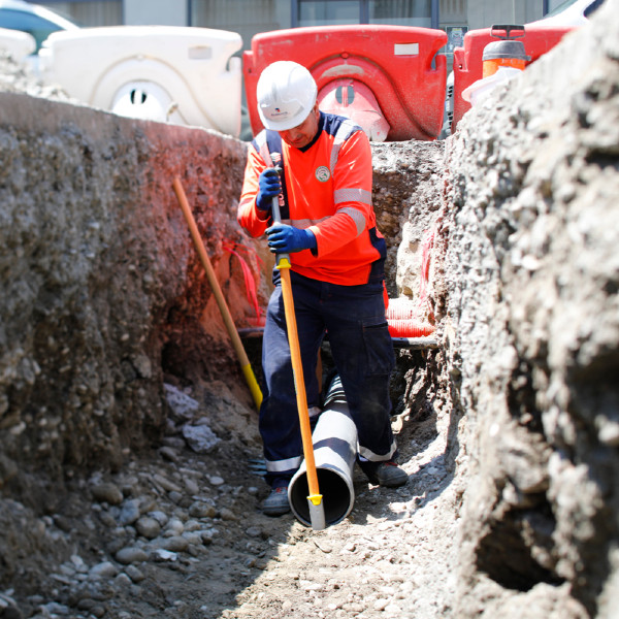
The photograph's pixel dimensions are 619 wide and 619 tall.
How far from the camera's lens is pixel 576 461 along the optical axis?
139 centimetres

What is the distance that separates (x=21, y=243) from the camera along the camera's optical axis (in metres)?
2.75

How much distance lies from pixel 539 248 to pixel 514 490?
539mm

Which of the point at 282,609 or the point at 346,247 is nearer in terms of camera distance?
the point at 282,609

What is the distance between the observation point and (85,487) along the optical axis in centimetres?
307

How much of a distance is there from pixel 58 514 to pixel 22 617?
0.53 metres

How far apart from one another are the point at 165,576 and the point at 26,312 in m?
1.12

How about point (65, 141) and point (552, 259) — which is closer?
point (552, 259)

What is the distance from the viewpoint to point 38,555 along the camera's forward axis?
2.59 meters

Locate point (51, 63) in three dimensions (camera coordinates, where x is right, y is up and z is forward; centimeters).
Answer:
(-195, 186, 567)

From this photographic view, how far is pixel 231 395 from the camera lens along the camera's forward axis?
14.5ft

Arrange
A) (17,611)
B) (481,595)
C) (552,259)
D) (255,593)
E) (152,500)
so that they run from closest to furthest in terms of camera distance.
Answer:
(552,259)
(481,595)
(17,611)
(255,593)
(152,500)

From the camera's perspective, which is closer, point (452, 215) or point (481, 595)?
point (481, 595)

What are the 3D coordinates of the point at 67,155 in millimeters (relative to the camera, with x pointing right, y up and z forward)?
(-995, 634, 3092)

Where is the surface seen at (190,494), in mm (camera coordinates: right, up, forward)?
(-549, -853, 3463)

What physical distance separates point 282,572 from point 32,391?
3.84 ft

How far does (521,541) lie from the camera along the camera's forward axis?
173 centimetres

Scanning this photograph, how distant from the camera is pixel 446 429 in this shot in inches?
143

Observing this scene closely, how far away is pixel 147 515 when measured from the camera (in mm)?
3150

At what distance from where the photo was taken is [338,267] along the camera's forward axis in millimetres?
3422

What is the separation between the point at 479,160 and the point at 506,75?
2.17 meters

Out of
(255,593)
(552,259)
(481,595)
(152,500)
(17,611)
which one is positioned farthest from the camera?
(152,500)

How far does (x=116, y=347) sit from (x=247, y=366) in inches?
42.8
